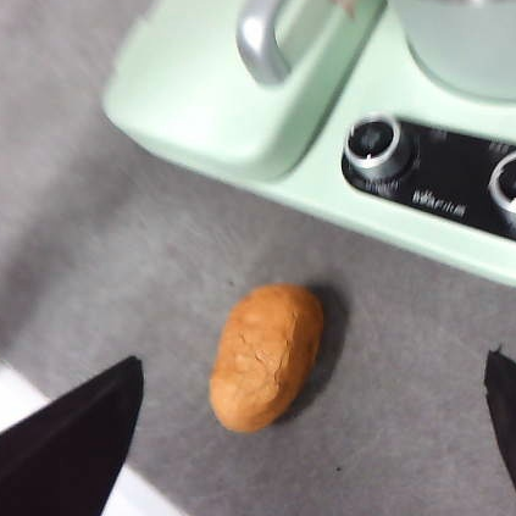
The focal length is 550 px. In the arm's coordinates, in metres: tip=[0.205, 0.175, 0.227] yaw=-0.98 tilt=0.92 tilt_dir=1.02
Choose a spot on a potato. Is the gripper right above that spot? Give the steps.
Potato: at (267, 355)
Spot straight below the gripper: (499, 449)
Offset right in the picture ≈ -0.113 m
Offset up in the picture ≈ 0.049 m
Picture right, in the arm's axes = (cos(yaw), sin(yaw)) = (cos(-0.98), sin(-0.98)) = (0.557, -0.830)
Picture up, in the arm's axes = (-sin(yaw), cos(yaw)) = (0.830, 0.557)
Move = offset right × picture right + offset up × picture up = -0.113 × (0.557, -0.830) + 0.049 × (0.830, 0.557) = (-0.022, 0.121) m
Target = tip + move = (0.205, 0.175) + (-0.022, 0.121) = (0.183, 0.296) m
Length of the move = √((-0.022)² + 0.121²) = 0.123 m
Lined up (within 0.02 m)? 0.123 ≥ 0.02, so no
